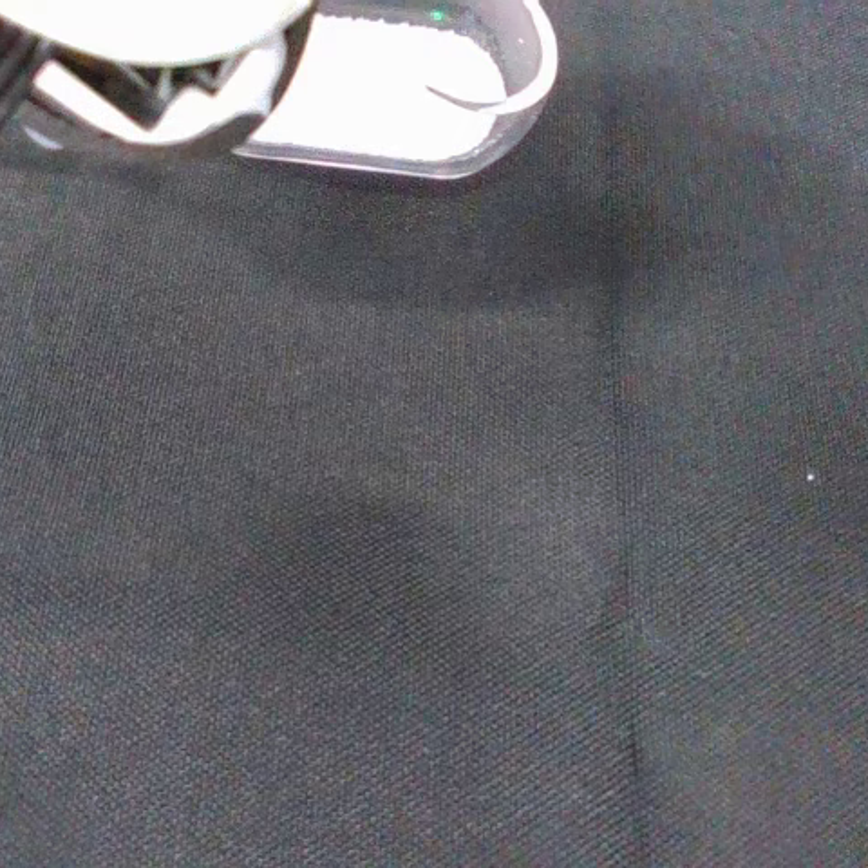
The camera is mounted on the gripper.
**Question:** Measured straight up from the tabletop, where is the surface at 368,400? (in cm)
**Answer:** 0.0

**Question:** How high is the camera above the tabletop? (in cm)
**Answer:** 13.4

